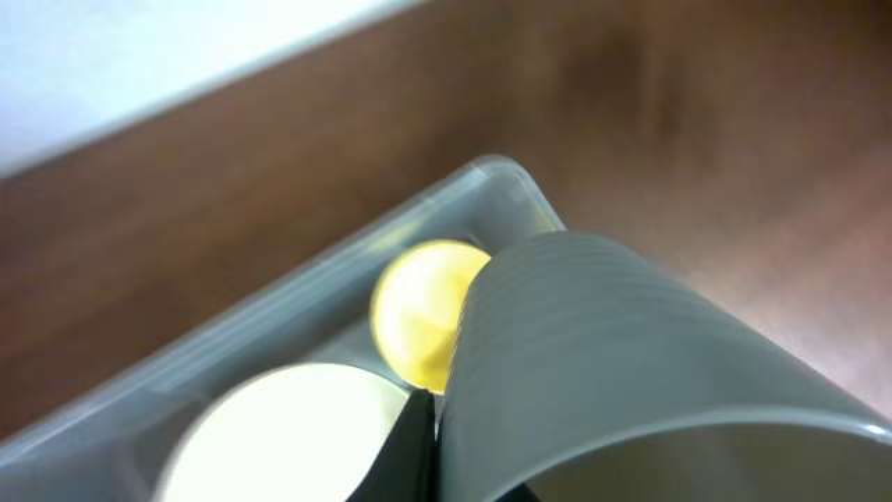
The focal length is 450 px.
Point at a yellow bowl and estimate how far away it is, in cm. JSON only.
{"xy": [423, 286], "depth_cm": 40.3}
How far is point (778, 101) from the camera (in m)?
0.553
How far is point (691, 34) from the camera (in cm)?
55.2
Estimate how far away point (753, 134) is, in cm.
53.6
